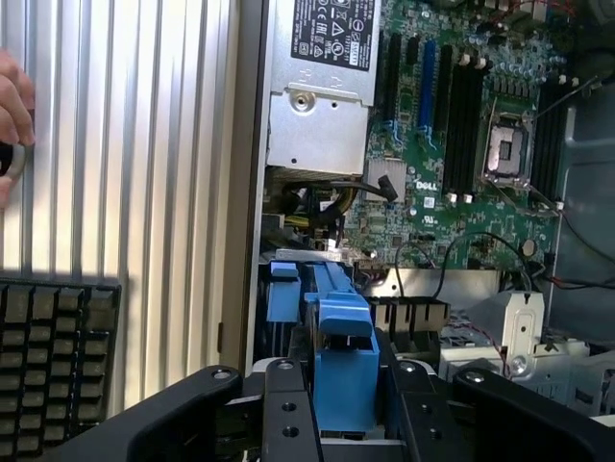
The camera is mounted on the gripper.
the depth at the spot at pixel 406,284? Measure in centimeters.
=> ~44.4 centimeters
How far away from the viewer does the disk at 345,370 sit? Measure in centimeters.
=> ~12.2 centimeters
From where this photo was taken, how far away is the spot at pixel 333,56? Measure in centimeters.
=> ~23.0 centimeters
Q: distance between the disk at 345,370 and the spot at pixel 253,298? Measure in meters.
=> ~0.115 meters
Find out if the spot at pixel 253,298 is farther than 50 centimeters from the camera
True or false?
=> false
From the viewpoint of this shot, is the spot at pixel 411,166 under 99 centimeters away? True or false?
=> true
